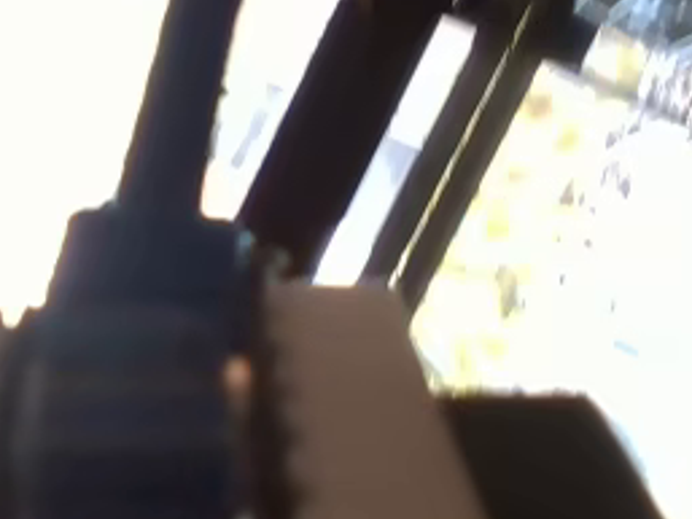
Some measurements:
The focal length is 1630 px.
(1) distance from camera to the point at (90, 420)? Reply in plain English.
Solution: From where the picture was taken, the point at (90, 420) is about 0.3 feet away.
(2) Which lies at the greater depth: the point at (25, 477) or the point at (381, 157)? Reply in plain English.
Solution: Of the two, the point at (25, 477) and the point at (381, 157), the farther is the point at (381, 157).
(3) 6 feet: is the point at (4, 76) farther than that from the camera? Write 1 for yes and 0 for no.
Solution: 1
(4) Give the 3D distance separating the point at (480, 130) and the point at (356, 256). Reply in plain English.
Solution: Taking depth into account, the point at (480, 130) and the point at (356, 256) are 0.9 feet apart.
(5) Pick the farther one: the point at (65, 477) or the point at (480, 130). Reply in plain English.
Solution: Of the pair the point at (65, 477) and the point at (480, 130), the one farther out is the point at (480, 130).
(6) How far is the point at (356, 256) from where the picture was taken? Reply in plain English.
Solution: The distance between the camera and the point at (356, 256) comes out to 8.5 feet.
